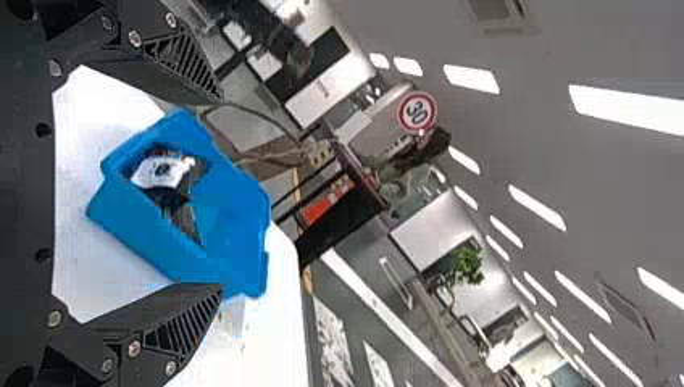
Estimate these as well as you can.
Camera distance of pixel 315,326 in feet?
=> around 8.4 ft
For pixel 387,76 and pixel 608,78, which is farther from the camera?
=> pixel 387,76
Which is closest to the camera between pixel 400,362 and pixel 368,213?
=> pixel 368,213
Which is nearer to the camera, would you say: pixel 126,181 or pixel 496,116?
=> pixel 126,181
